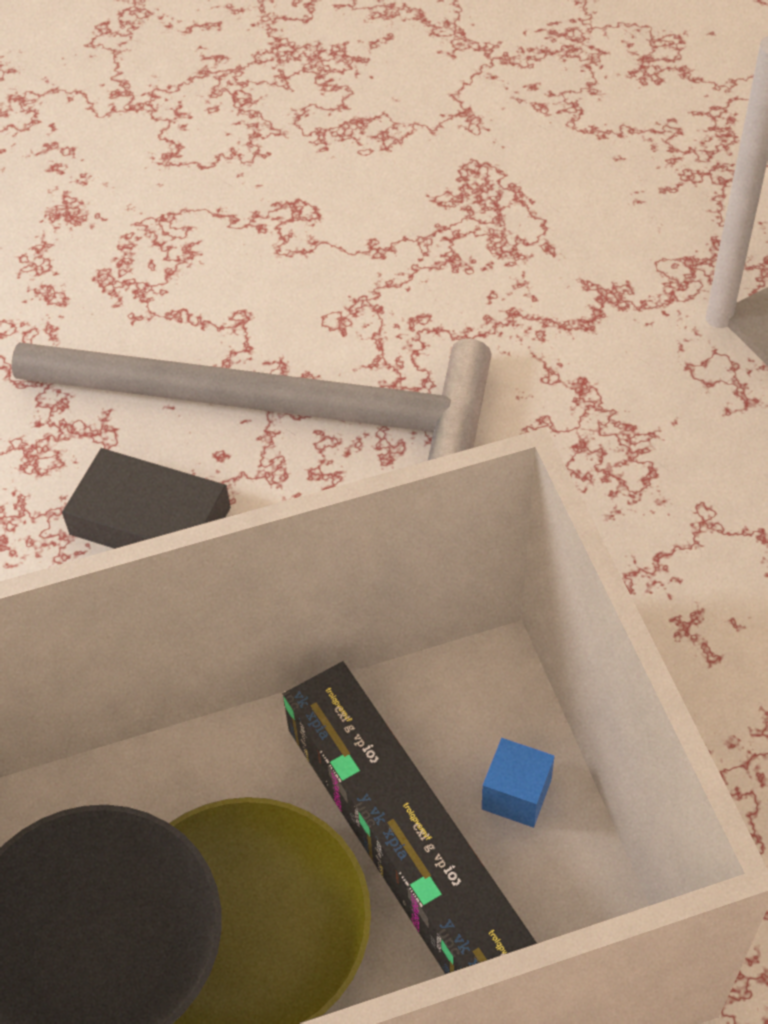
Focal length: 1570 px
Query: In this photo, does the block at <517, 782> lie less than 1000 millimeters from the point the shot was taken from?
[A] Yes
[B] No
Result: [A] Yes
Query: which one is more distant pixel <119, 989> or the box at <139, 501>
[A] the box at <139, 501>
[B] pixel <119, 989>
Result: [A] the box at <139, 501>
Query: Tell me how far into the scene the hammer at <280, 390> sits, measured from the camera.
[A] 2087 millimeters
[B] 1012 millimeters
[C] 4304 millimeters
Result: [B] 1012 millimeters
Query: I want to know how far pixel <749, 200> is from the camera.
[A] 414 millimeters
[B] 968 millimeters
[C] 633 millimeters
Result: [B] 968 millimeters
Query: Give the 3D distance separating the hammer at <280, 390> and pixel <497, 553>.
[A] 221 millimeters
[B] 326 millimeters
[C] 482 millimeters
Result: [A] 221 millimeters
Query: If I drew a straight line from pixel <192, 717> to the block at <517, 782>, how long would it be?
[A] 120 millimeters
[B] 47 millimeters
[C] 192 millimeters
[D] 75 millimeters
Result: [C] 192 millimeters
